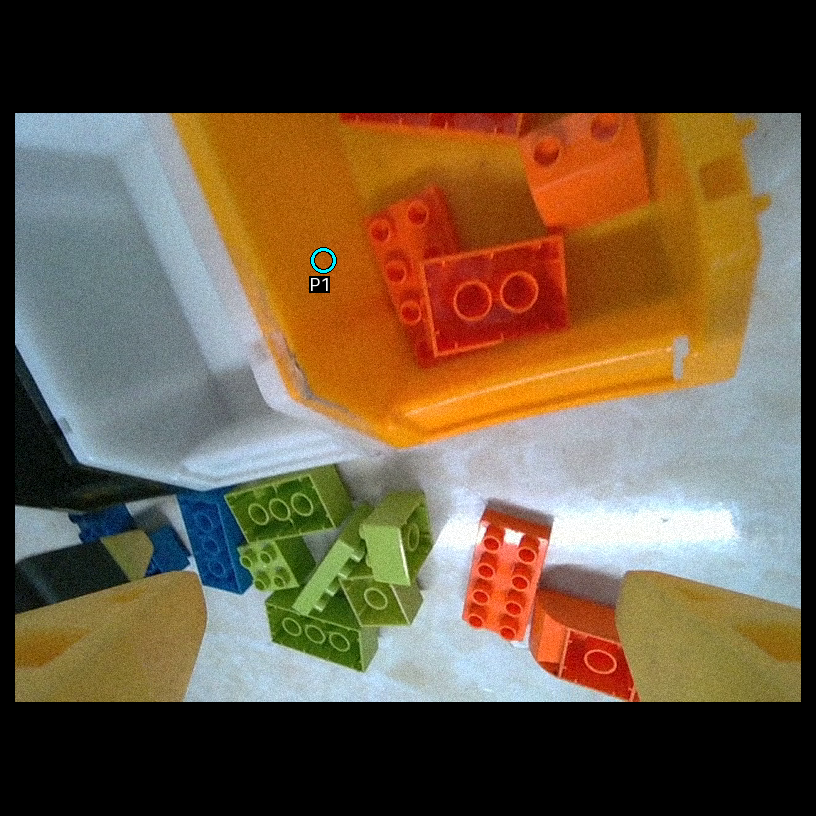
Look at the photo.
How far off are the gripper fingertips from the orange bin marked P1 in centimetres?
11.3

